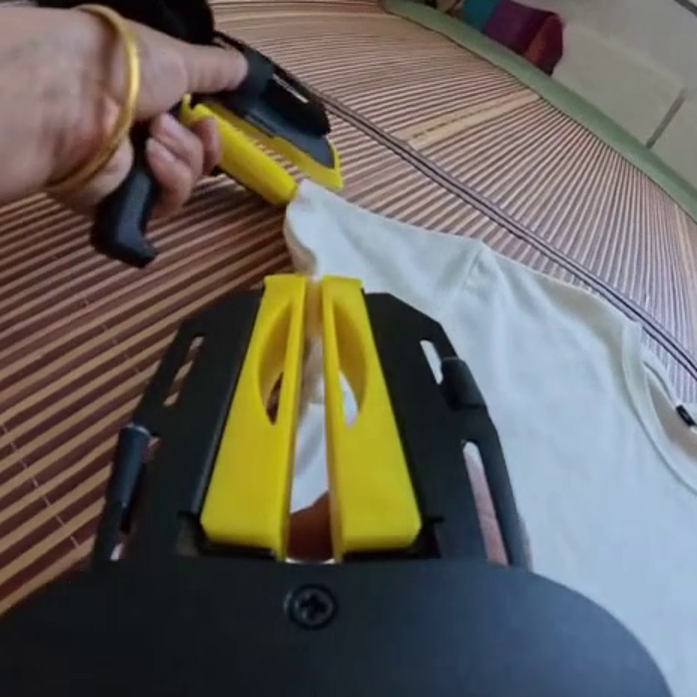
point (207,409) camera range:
7.8 centimetres
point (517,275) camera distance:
36.4 centimetres
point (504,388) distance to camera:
28.5 centimetres
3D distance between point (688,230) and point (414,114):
74.4 centimetres
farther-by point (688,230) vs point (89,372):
57.1 centimetres
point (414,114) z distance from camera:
56.4 centimetres
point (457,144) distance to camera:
54.9 centimetres
